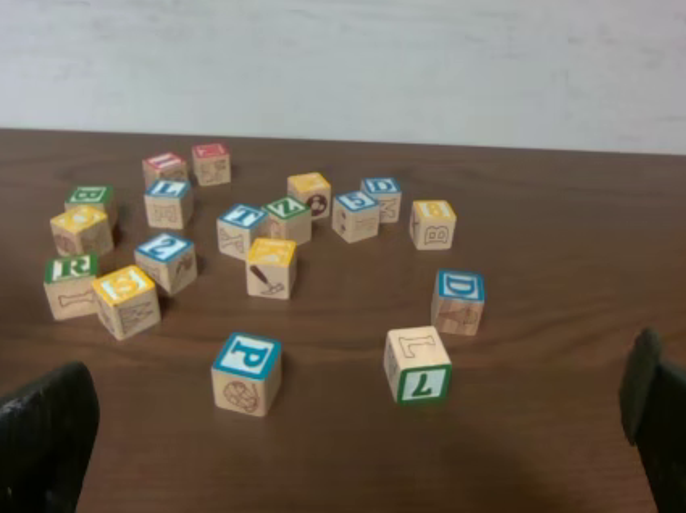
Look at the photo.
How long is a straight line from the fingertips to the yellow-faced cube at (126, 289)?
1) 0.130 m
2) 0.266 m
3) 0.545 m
2) 0.266 m
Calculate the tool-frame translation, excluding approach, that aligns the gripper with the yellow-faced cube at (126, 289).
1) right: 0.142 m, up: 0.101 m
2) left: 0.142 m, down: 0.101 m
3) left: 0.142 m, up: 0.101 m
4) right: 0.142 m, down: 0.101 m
2) left: 0.142 m, down: 0.101 m
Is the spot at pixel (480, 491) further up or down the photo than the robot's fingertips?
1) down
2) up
1) down
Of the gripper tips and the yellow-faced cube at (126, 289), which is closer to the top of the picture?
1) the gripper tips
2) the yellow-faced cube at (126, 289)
2) the yellow-faced cube at (126, 289)
